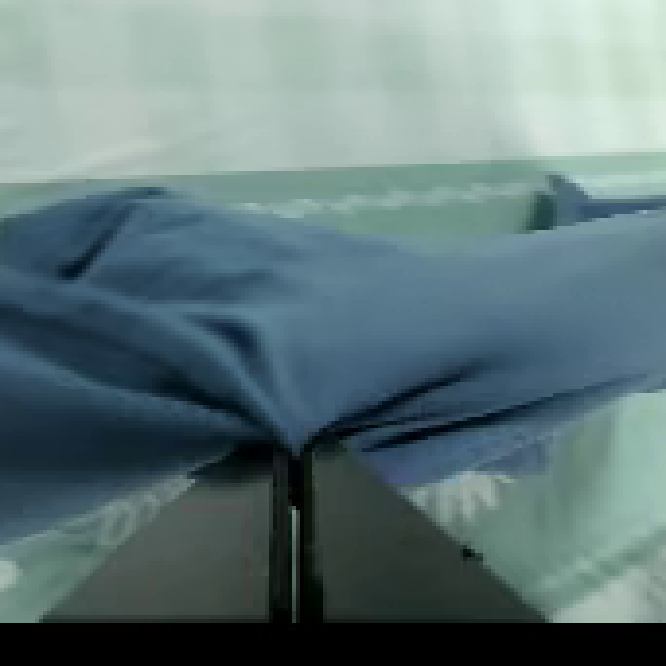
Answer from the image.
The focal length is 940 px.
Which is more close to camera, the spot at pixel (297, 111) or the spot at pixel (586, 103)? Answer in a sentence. Comparing the spot at pixel (297, 111) with the spot at pixel (586, 103), the nearer to the camera is the spot at pixel (297, 111).
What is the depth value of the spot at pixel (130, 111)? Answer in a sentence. The spot at pixel (130, 111) sits 39.0cm from the camera.
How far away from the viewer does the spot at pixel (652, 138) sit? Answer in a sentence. The range from the camera to the spot at pixel (652, 138) is 63.7cm.
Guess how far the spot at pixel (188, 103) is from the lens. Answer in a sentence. The scene depth at the spot at pixel (188, 103) is 40.9cm.
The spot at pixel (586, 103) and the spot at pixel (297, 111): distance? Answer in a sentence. The Euclidean distance from the spot at pixel (586, 103) to the spot at pixel (297, 111) measures 23.3cm.
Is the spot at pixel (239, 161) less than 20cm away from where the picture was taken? no
